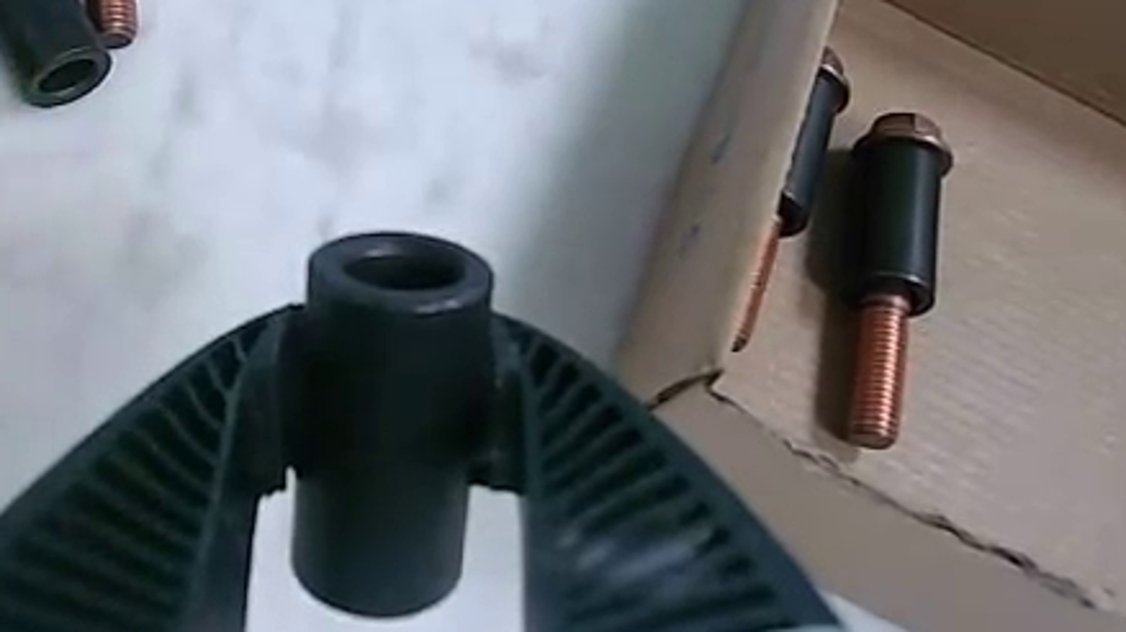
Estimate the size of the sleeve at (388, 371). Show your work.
Real size ~ 4.3 cm
Edges: (388, 232), (388, 617)
Size in pixels = 617 - 232 = 385 px
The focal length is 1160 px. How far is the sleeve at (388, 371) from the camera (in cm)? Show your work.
Distance from the camera = focal length * real size / size in pixels = 1160 * 4.3 / 385 = 13.0 cm
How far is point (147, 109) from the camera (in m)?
0.232
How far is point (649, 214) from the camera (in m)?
0.251
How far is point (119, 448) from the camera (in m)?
0.105
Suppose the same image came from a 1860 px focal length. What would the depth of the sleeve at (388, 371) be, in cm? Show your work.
Distance from the camera = focal length * real size / size in pixels = 1860 * 4.3 / 385 = 20.8 cm
